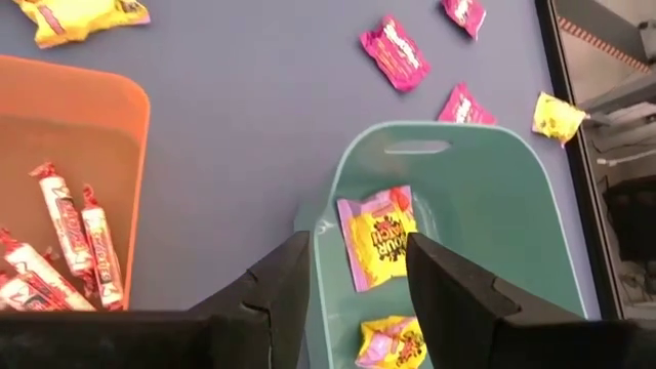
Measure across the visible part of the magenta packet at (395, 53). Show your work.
Physical size ≈ 7.6 cm
Edges: (376, 29), (418, 82)
Apparent size = √((418 − 376)² + (82 − 29)²) = 68 px
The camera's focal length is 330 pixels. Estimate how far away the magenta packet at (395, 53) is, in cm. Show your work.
Depth = focal length × physical size / apparent size = 330 × 7.6 / 68 = 36.9 cm
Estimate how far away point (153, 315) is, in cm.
3.5
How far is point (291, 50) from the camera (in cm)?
32.1
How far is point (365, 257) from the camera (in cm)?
29.3
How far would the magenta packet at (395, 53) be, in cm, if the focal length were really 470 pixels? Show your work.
Depth = focal length × physical size / apparent size = 470 × 7.6 / 68 = 52.5 cm
